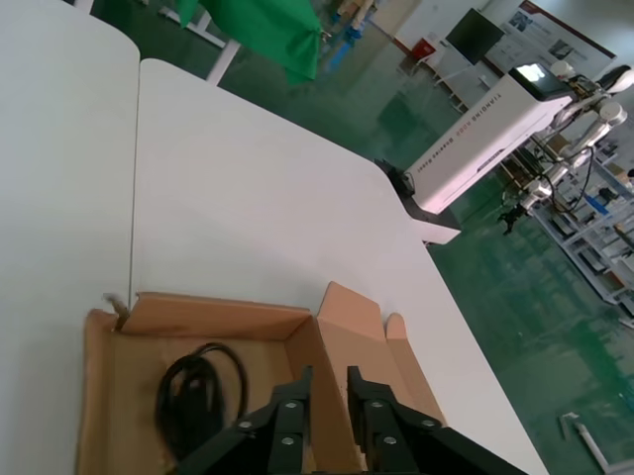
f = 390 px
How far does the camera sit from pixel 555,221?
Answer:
447.0 centimetres.
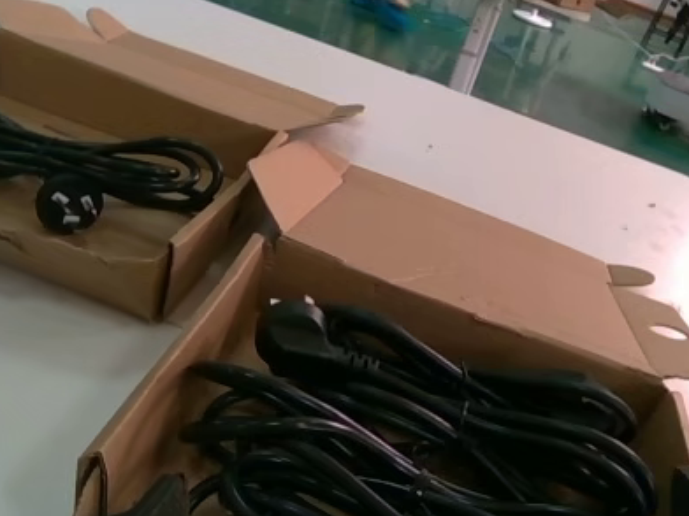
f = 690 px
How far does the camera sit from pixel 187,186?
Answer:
43.4 centimetres.
